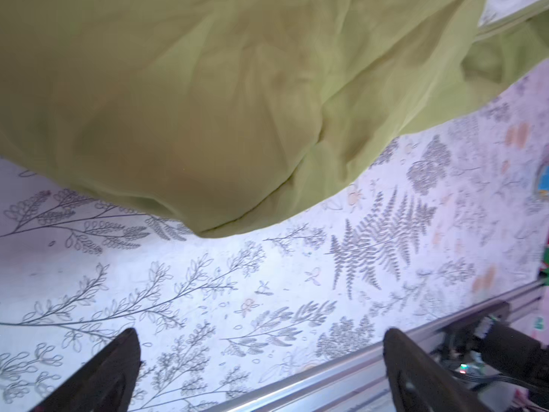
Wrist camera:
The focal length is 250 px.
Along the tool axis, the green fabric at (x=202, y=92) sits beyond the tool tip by 3.9 cm.
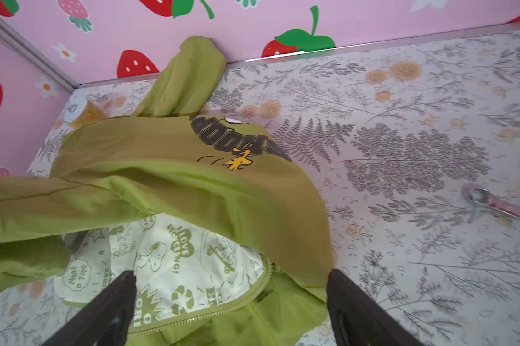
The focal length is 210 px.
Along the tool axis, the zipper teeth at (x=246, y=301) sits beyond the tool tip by 7.5 cm.
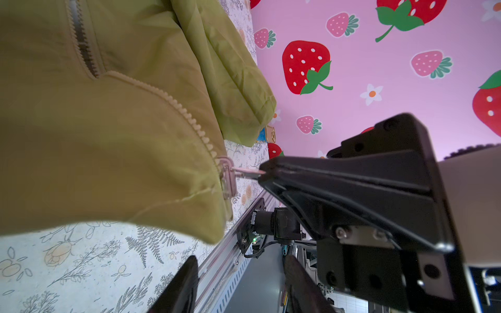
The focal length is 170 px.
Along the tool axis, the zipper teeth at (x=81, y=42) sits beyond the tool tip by 12.6 cm.
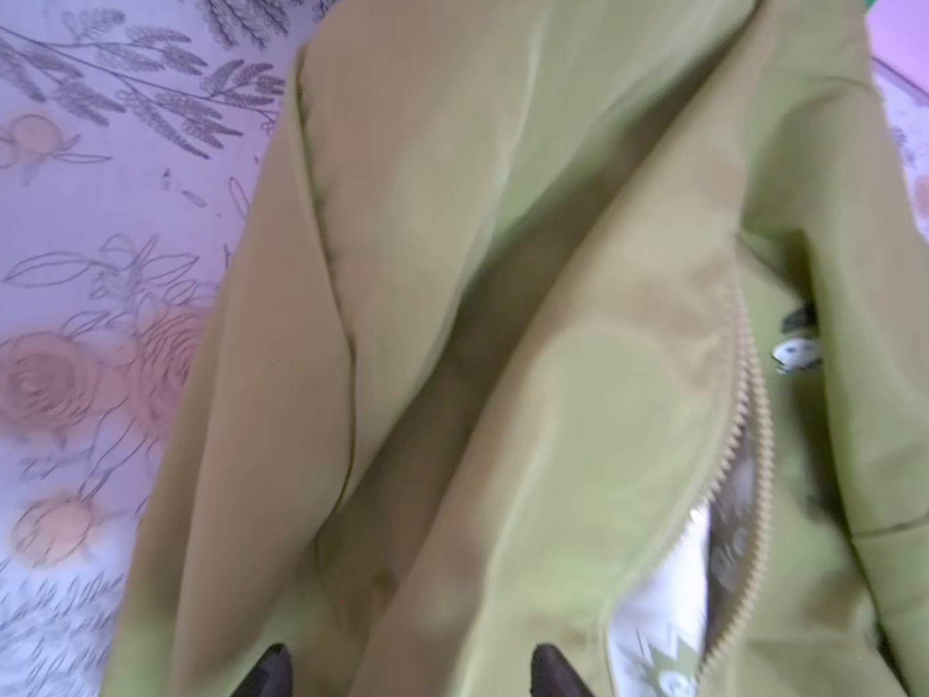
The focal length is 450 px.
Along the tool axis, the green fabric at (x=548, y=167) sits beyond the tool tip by 6.9 cm.
